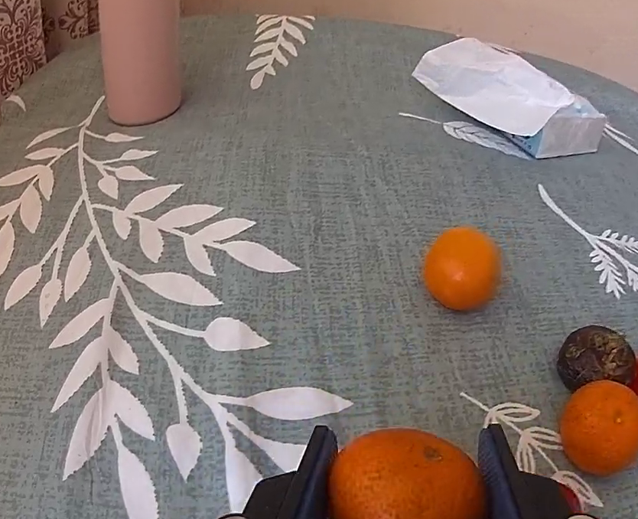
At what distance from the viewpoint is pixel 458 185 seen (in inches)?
12.05

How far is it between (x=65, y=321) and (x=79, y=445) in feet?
0.226

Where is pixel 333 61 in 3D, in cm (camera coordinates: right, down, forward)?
(0.7, -19.7, 44.2)

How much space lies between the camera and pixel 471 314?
0.740 feet

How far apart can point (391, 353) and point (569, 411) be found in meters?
0.082

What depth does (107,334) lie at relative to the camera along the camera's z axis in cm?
19.9

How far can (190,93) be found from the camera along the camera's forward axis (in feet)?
1.301

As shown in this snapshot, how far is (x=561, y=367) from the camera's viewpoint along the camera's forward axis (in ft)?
0.636

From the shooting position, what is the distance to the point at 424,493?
8.8 centimetres

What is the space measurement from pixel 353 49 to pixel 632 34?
1.199 metres

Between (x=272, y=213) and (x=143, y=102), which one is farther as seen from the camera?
(x=143, y=102)

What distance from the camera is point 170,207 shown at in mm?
271

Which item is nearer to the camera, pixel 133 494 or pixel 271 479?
pixel 271 479

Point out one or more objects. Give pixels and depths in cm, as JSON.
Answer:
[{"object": "table", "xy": [259, 181], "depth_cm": 29.2}, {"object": "big orange", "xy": [406, 500], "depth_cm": 8.7}]

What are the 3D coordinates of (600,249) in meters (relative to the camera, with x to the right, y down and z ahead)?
(0.185, -0.011, 0.273)

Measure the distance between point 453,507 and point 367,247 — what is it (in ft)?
0.593

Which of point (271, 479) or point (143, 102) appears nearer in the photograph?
point (271, 479)

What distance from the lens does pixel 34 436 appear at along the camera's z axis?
161 mm
